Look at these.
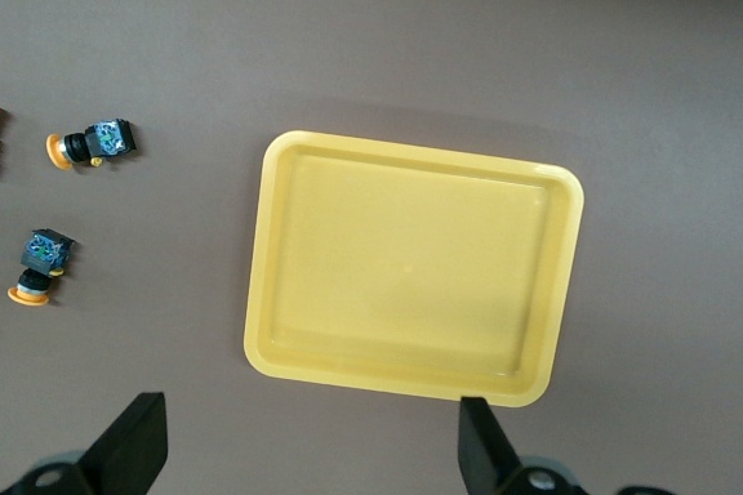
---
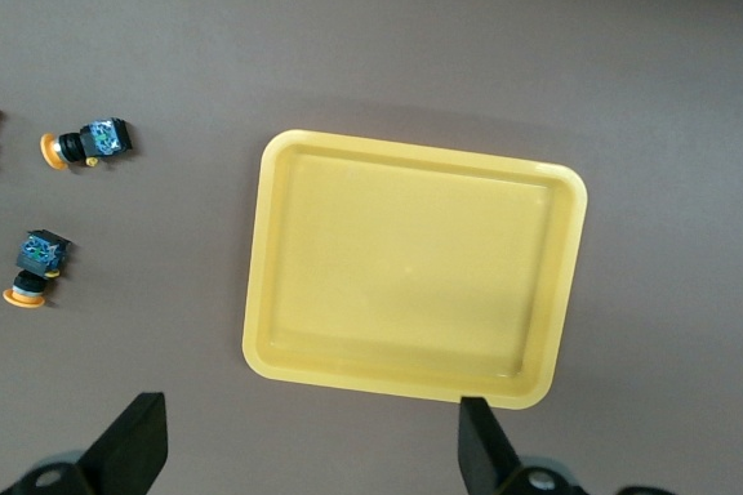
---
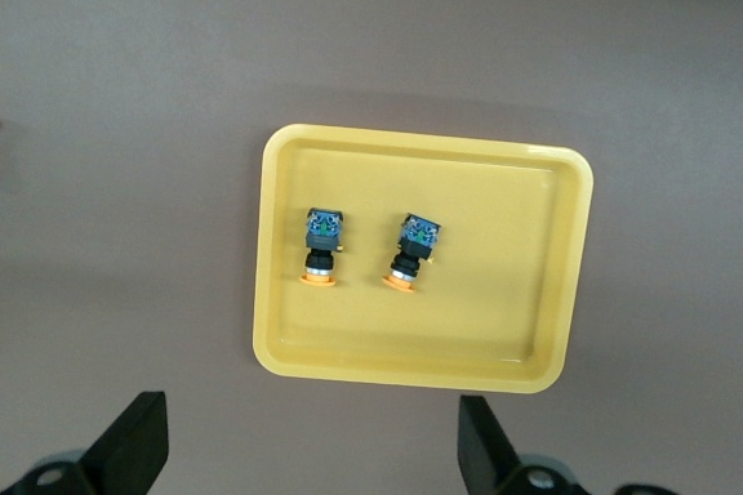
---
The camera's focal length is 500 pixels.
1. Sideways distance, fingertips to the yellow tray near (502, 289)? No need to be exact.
0.18 m right
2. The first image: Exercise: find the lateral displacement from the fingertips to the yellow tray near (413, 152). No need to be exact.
0.08 m right
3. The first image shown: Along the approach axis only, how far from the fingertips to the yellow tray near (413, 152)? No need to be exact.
0.36 m
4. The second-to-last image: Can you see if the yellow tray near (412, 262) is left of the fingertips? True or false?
false
